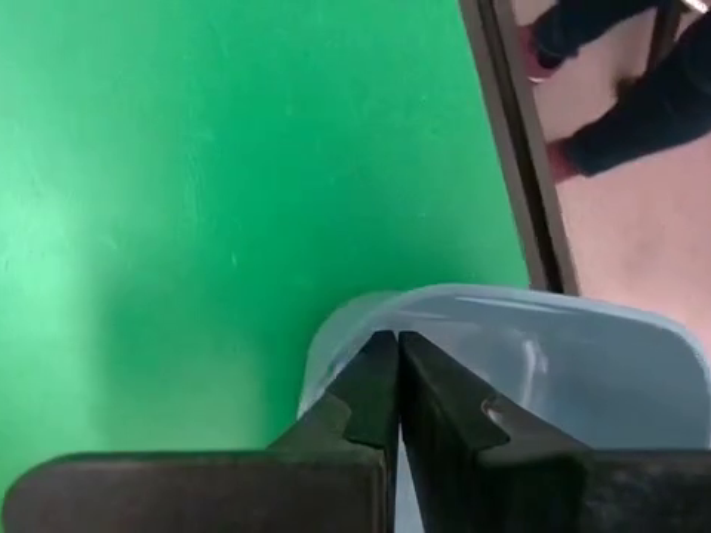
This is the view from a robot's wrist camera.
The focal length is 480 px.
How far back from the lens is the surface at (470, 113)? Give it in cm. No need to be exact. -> 19
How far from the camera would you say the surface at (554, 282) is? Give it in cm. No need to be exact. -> 21
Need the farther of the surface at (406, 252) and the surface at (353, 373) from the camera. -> surface at (406, 252)
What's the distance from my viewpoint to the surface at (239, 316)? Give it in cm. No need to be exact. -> 17
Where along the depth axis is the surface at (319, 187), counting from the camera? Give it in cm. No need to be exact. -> 18
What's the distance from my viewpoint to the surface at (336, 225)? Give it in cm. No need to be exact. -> 18
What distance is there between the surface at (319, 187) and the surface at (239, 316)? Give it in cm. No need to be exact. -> 5
